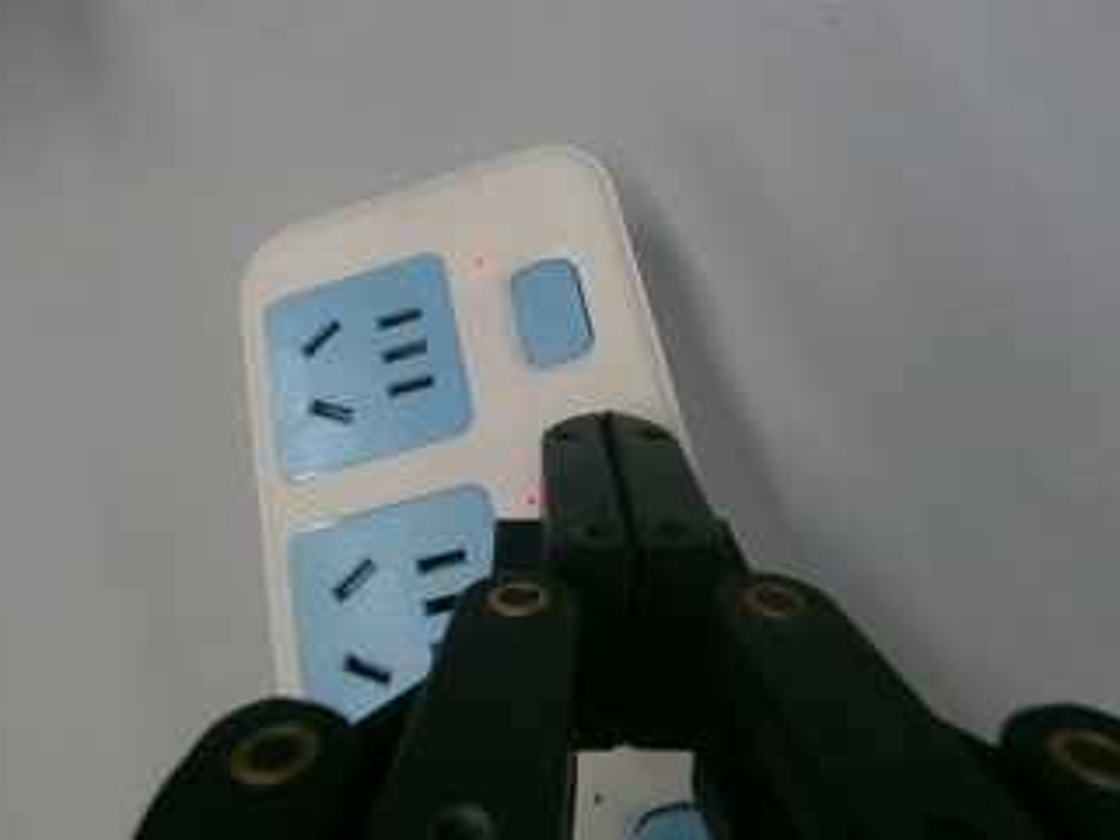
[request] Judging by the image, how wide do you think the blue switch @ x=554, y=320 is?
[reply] About 1.0 cm.
